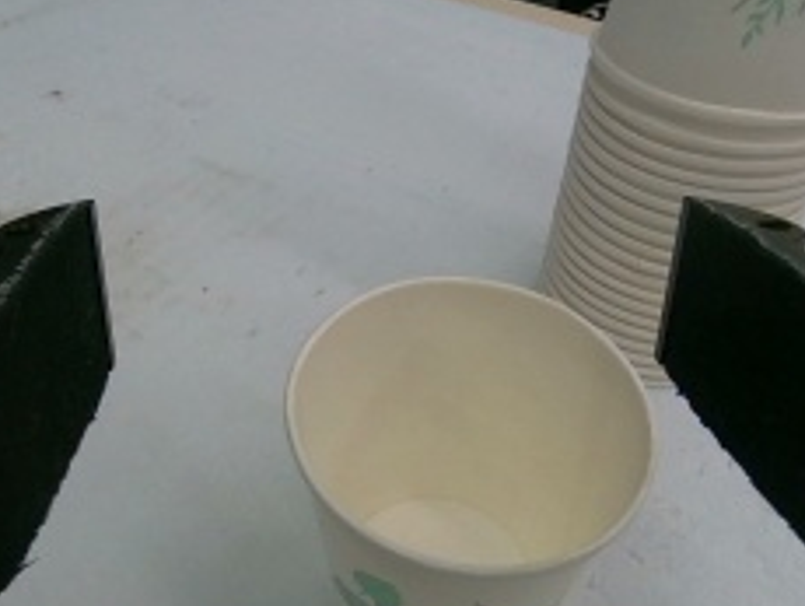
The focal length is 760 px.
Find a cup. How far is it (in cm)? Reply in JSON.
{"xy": [470, 439], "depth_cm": 20.2}
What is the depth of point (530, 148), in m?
0.368
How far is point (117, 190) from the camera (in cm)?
34.8
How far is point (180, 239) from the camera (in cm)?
32.0
